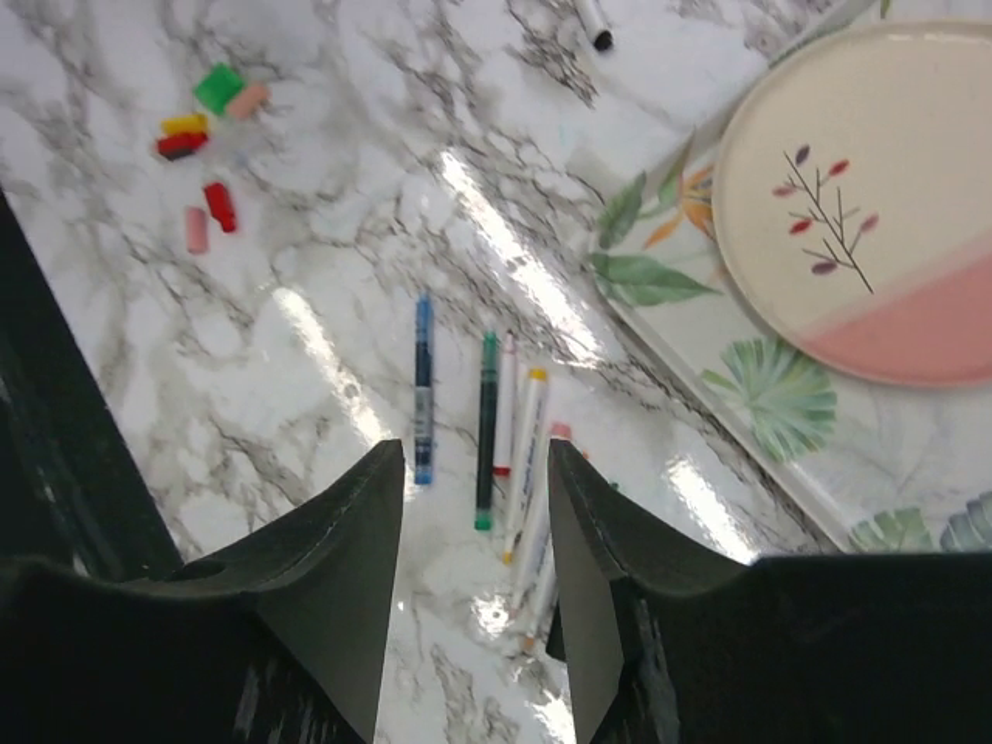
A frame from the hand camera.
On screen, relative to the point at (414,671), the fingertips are higher.
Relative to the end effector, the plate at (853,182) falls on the right.
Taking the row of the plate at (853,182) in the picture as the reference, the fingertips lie below it.
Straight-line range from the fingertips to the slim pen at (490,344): 9in.
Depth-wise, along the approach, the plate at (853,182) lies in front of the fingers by 8in.
